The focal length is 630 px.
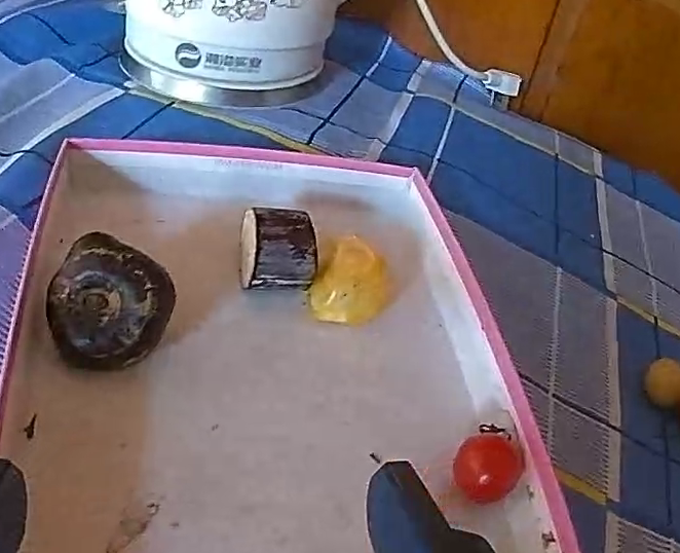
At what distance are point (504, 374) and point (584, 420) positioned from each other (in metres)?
0.072

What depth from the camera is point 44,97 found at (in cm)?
36.6

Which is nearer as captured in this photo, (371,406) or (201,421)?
(201,421)

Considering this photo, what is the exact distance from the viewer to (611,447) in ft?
0.924

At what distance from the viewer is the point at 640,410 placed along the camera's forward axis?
308mm

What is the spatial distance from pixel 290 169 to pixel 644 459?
23.6cm

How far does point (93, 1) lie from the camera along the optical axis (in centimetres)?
48.9

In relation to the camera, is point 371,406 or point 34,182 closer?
point 371,406

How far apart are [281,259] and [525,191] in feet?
0.781

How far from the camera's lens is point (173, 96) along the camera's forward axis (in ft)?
1.335

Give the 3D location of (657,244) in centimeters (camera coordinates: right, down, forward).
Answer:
(25.1, -2.6, 44.8)

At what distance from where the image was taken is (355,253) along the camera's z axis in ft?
0.916

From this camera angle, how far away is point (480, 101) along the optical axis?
0.534 m

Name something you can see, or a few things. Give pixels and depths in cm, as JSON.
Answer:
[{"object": "red fruit", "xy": [487, 468], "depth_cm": 21.9}, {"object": "dark lumpy fruit", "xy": [109, 301], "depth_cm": 21.9}]

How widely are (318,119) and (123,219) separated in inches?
7.03

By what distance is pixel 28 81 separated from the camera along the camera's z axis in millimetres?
370

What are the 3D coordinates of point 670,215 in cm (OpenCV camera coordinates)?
(29.0, -5.4, 49.3)

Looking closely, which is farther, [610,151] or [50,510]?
[610,151]
